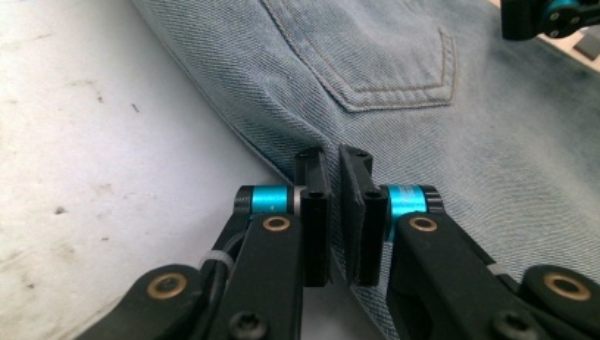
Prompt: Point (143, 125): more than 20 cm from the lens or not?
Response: Nope

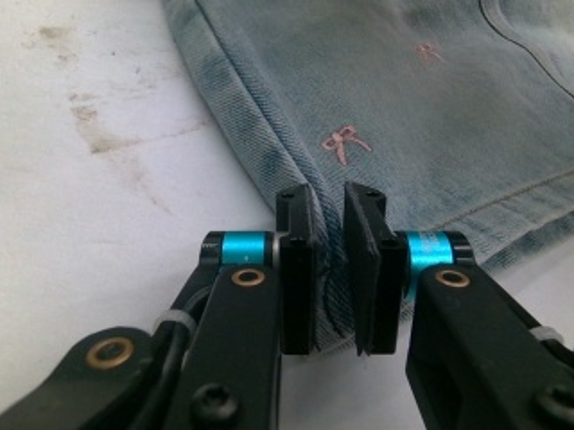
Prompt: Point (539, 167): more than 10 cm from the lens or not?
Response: Yep

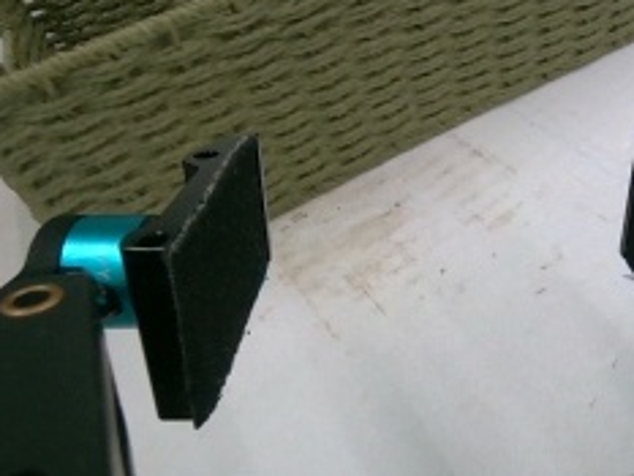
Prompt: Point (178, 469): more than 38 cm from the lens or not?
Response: Nope

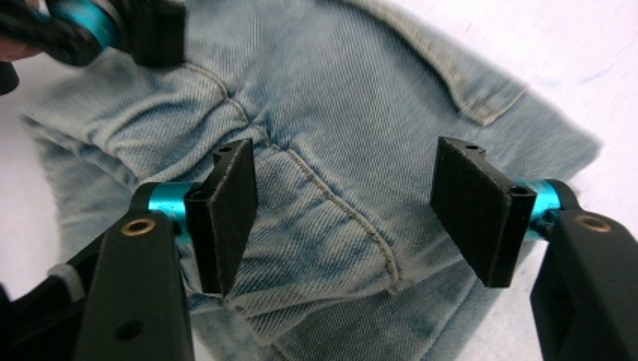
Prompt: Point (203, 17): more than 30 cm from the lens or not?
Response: Nope

